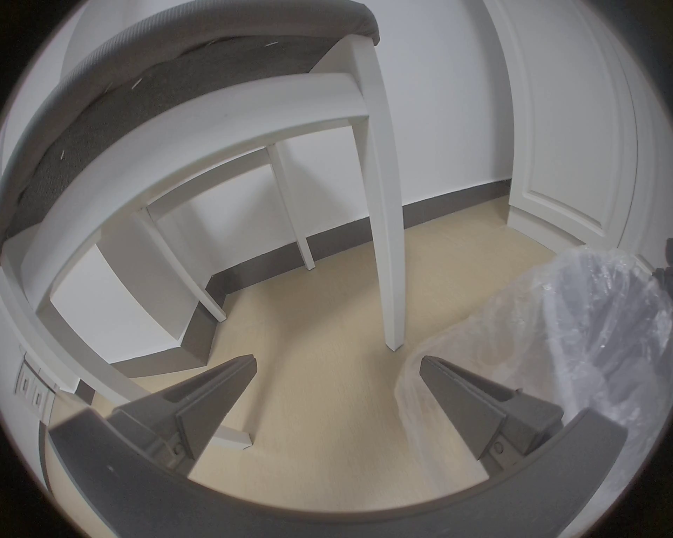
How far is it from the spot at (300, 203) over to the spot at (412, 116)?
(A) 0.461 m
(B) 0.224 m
A

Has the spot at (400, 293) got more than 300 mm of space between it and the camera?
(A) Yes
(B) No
B

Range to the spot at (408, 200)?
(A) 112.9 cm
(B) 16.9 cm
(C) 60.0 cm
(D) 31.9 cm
C

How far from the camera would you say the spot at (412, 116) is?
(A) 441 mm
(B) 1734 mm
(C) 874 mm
A

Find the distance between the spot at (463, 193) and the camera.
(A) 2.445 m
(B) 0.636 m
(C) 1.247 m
B

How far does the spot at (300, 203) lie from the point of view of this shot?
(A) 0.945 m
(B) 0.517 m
B

